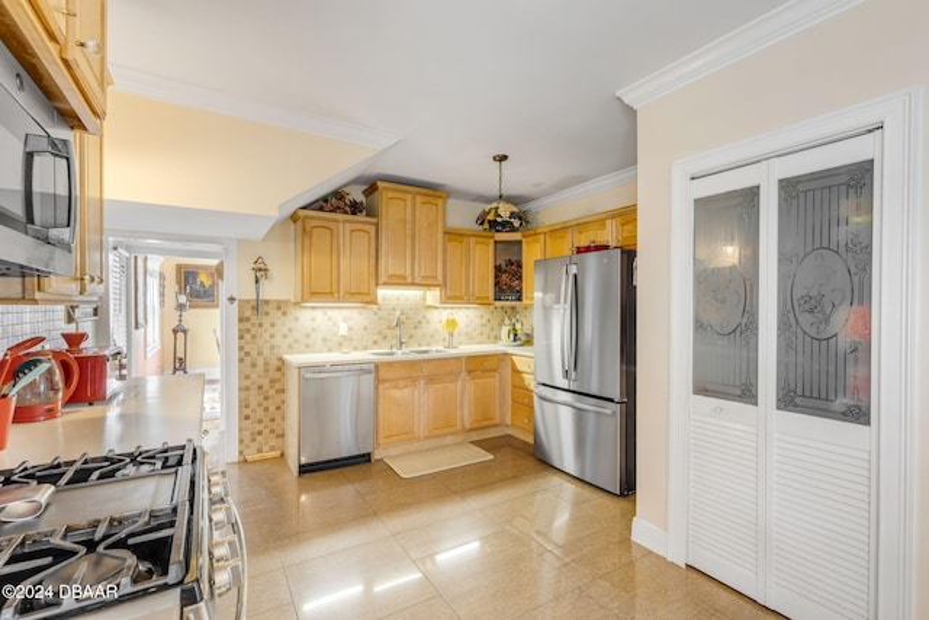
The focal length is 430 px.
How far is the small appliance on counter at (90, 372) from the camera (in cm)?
199.7
